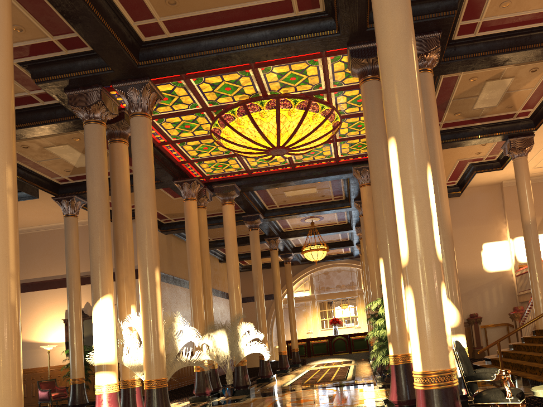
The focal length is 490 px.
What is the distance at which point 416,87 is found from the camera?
14.5ft

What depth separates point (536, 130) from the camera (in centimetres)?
1220

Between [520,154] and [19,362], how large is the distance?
12091 mm

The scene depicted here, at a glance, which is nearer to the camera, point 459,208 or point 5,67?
point 5,67

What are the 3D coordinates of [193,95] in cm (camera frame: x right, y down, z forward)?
(-151, -202, 1000)

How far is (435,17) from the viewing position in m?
7.77

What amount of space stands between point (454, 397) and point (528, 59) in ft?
24.5

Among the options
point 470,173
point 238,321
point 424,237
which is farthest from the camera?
point 470,173

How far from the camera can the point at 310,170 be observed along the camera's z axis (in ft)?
46.9

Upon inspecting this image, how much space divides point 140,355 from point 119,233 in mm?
2282

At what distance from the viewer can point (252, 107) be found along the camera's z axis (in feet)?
33.7

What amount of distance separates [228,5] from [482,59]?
4524mm

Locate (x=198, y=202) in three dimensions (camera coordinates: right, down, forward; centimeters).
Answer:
(-206, 1, 1424)

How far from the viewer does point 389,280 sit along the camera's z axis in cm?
728

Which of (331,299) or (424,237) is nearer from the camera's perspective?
(424,237)

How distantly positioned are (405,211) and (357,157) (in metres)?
9.83

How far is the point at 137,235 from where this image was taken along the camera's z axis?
8251 mm

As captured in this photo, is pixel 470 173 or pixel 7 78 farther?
pixel 470 173

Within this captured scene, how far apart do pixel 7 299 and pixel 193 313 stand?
820 centimetres

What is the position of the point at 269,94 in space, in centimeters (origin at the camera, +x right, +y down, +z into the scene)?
(-4, -211, 1013)

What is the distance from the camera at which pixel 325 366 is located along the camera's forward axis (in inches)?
832

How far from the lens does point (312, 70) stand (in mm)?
9445

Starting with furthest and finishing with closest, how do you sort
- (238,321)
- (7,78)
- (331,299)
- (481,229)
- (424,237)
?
1. (331,299)
2. (481,229)
3. (238,321)
4. (7,78)
5. (424,237)
